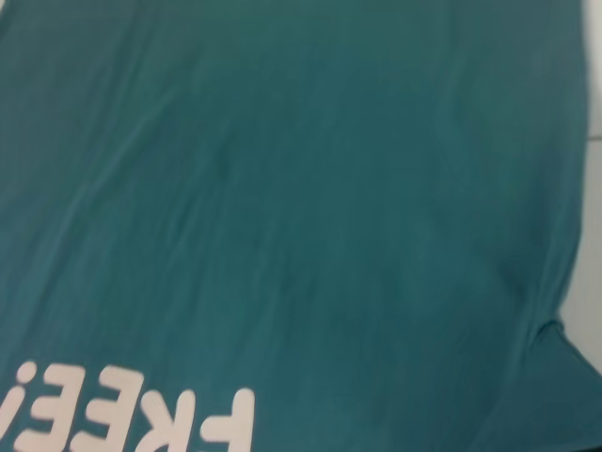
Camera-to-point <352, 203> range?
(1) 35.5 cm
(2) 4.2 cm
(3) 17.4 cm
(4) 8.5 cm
1

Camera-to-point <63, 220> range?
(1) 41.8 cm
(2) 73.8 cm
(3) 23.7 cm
1

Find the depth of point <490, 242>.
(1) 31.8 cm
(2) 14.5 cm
1

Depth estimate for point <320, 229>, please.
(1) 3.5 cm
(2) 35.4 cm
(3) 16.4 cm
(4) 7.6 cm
2

